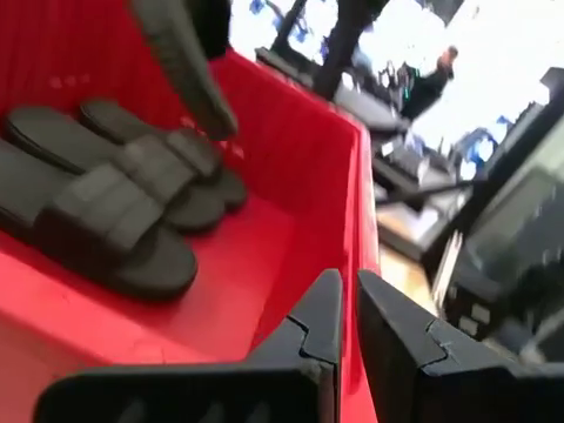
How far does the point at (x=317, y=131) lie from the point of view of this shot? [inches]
23.5 in.
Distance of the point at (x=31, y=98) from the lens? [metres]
0.484 m.
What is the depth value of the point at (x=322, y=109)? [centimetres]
58.4 cm.
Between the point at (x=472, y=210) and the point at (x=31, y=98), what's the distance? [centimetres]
73.5 cm.
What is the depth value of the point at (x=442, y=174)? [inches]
55.8 in.
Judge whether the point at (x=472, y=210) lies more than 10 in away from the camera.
Yes.
